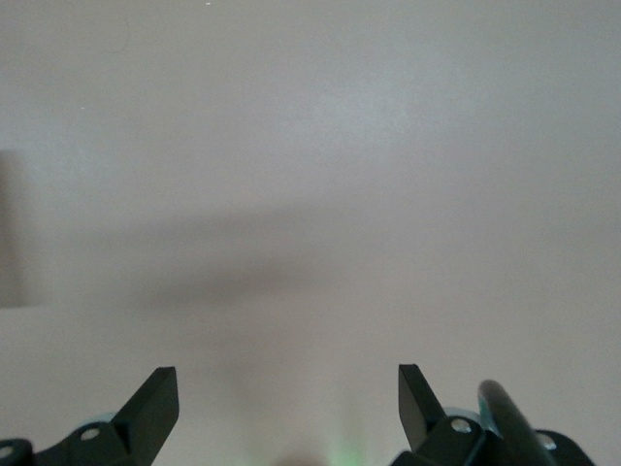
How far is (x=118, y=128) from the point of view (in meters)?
0.561

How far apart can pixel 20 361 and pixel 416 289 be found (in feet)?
2.232

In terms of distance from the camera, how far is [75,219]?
1.928 ft

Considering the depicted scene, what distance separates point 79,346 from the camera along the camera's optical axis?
630mm

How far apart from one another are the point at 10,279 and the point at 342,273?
540mm

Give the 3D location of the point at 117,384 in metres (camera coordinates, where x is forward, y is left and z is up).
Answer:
(0.646, 0.339, -0.261)

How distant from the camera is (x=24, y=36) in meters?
0.535

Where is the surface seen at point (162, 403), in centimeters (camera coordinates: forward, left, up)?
(13.4, 5.4, -6.1)

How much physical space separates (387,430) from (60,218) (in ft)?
2.156

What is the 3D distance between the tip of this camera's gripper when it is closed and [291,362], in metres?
0.503

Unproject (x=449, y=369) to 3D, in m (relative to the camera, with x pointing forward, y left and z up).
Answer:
(0.646, -0.237, -0.233)

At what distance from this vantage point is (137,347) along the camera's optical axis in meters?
0.632

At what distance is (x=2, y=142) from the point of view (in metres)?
0.563

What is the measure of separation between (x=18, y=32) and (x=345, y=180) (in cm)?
51.5

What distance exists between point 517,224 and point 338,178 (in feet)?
0.976

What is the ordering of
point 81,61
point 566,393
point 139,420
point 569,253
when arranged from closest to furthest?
point 139,420
point 81,61
point 569,253
point 566,393

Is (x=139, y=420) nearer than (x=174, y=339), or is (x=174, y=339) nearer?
(x=139, y=420)

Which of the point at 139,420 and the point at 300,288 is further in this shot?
the point at 300,288

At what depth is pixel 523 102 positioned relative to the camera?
0.559 m

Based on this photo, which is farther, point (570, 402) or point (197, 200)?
point (570, 402)

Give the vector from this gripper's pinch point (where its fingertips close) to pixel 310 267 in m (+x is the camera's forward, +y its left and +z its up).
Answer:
(0.444, -0.006, 0.007)

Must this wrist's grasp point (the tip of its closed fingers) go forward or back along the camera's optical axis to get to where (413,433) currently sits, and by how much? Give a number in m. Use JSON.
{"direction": "back", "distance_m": 0.032}

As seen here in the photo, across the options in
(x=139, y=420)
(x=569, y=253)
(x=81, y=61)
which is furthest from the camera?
(x=569, y=253)

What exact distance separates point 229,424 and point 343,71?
619 millimetres

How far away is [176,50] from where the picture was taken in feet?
1.773

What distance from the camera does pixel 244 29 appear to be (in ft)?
1.757

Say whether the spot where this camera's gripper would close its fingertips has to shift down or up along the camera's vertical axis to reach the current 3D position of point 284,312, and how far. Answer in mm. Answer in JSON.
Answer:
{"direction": "down", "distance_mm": 69}
